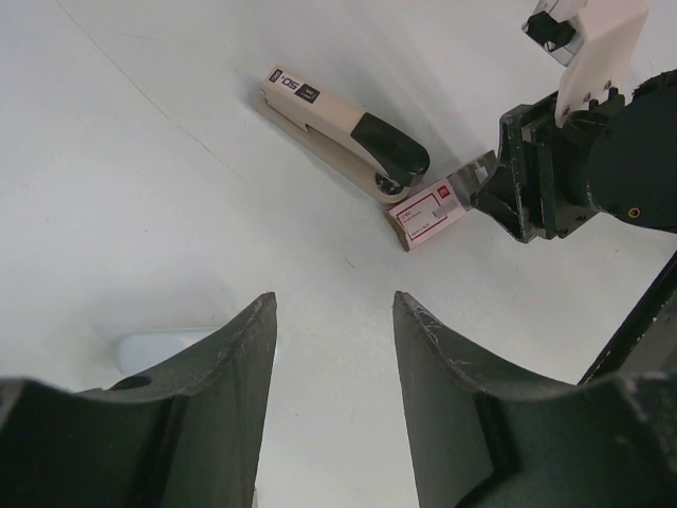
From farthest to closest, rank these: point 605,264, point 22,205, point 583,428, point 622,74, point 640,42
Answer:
point 640,42, point 605,264, point 22,205, point 622,74, point 583,428

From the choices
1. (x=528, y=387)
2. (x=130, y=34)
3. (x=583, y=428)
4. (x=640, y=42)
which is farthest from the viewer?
(x=640, y=42)

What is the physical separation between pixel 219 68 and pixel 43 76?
127 millimetres

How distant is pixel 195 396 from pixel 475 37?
465mm

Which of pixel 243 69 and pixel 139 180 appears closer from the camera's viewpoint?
pixel 139 180

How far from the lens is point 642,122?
17.4 cm

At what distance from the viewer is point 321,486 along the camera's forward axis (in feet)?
1.046

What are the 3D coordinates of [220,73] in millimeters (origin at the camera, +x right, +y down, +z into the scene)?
(-101, -152, 340)

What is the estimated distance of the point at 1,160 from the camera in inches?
11.29

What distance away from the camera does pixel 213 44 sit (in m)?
0.342

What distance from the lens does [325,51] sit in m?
0.370

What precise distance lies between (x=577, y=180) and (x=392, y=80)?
0.644 ft

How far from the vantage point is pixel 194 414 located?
0.067 meters

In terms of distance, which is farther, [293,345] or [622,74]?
[293,345]

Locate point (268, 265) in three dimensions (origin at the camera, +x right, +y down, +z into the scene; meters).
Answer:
(-0.059, 0.006, 0.330)

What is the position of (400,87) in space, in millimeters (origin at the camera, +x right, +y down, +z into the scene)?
(55, -160, 387)

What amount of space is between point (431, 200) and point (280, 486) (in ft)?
0.859

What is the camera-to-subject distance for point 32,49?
11.87 inches

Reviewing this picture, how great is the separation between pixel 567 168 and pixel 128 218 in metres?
0.308

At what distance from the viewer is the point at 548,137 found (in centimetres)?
25.6

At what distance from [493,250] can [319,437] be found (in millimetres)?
231

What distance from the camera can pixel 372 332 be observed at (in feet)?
1.139
